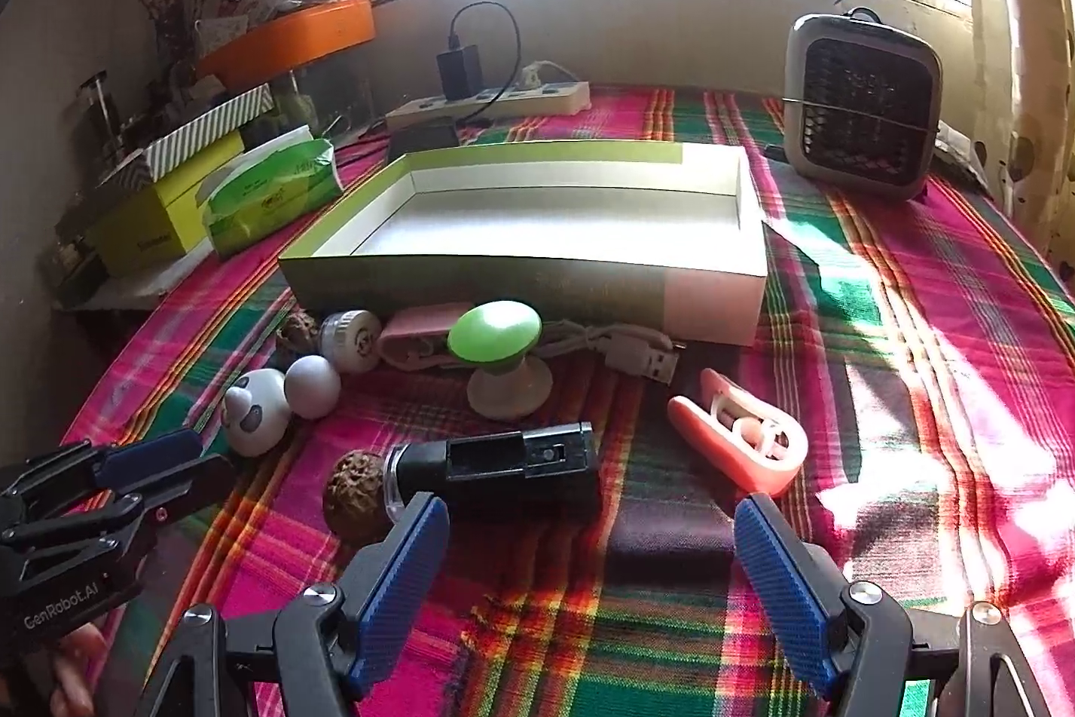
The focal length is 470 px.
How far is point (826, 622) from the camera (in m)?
0.064
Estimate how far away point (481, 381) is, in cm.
17.7
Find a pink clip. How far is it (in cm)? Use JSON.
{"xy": [747, 422], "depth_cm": 14.5}
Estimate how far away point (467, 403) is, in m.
0.176
